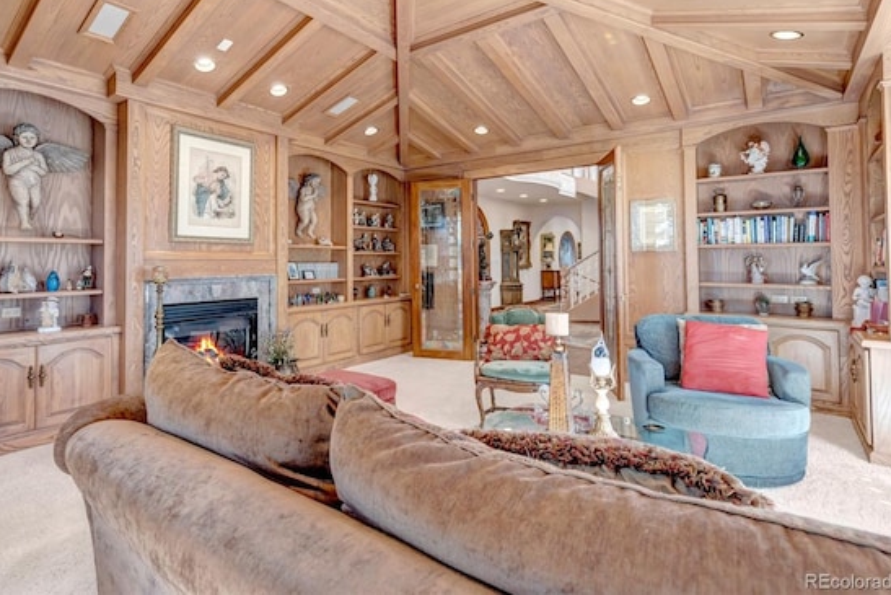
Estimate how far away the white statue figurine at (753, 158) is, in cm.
478.1
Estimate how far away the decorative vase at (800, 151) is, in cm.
456.6
